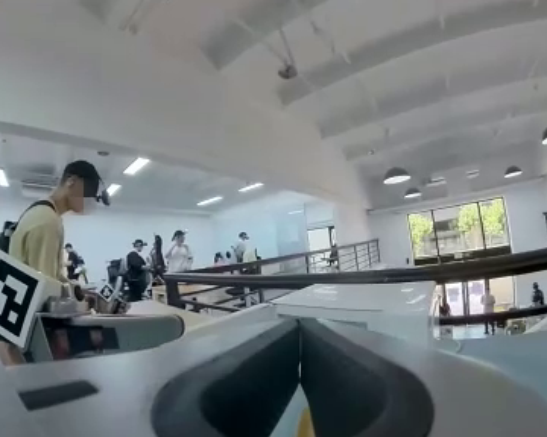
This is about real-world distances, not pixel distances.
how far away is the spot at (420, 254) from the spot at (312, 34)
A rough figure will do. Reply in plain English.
That's roughly 5.1 metres.

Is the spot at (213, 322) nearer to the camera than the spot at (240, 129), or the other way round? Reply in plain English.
I'd say the spot at (213, 322).

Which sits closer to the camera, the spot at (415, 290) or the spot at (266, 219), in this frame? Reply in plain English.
The spot at (415, 290) is in front.

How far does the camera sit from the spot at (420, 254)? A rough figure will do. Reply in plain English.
Depth: 4.9 metres.

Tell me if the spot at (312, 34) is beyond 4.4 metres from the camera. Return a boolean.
False

